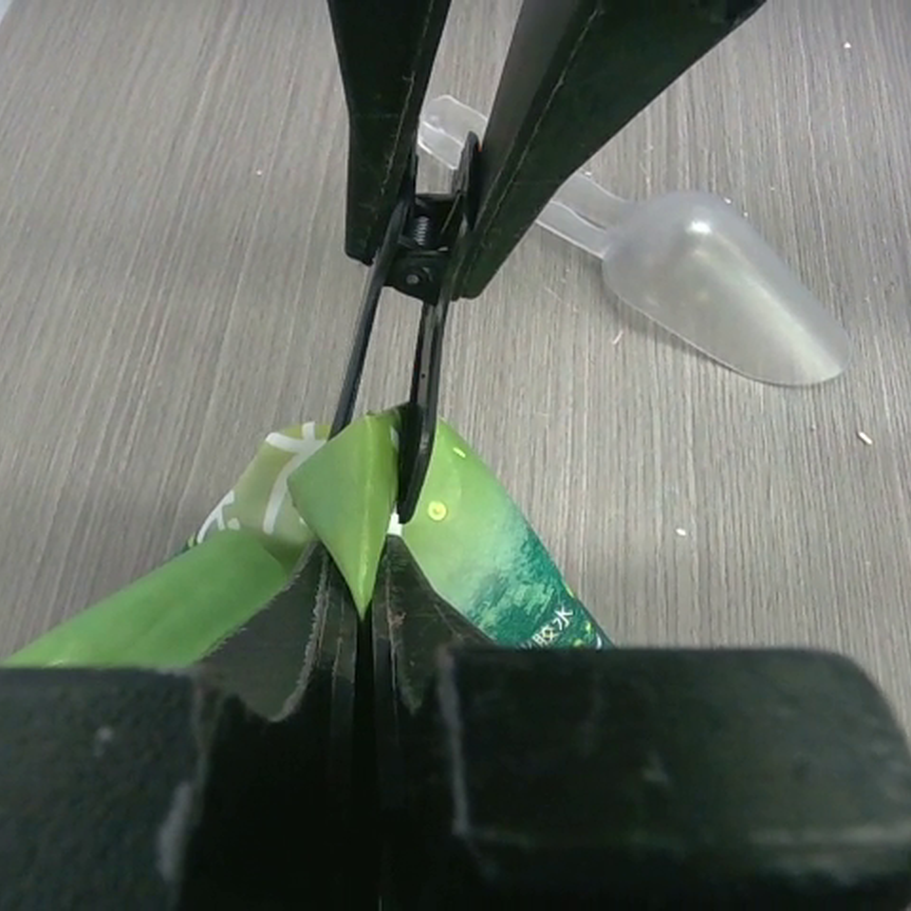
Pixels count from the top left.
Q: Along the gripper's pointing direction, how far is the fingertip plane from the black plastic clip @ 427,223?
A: The black plastic clip @ 427,223: 0.038 meters.
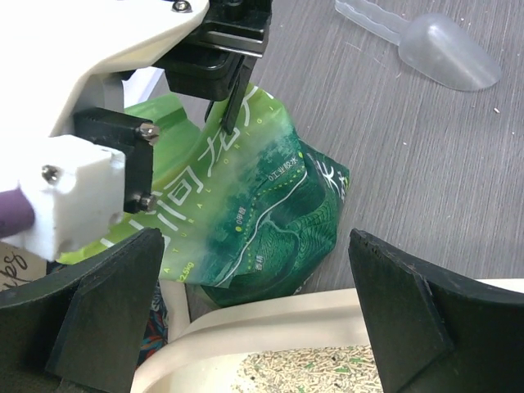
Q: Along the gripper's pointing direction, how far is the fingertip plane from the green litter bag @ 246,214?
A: The green litter bag @ 246,214: 0.071 meters.
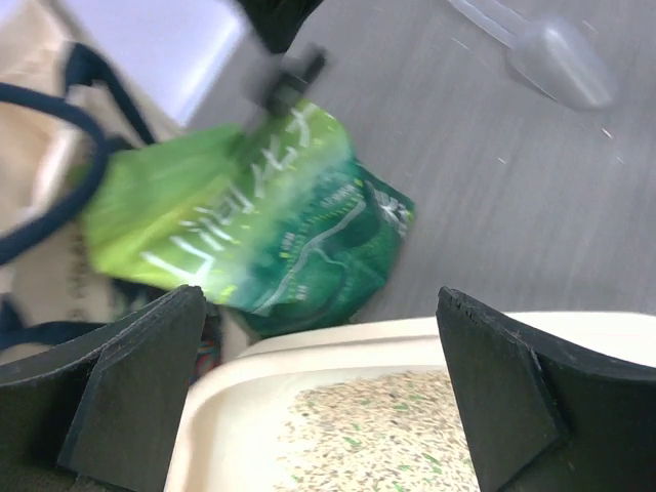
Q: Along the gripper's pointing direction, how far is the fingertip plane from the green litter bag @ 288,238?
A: The green litter bag @ 288,238: 0.105 meters.
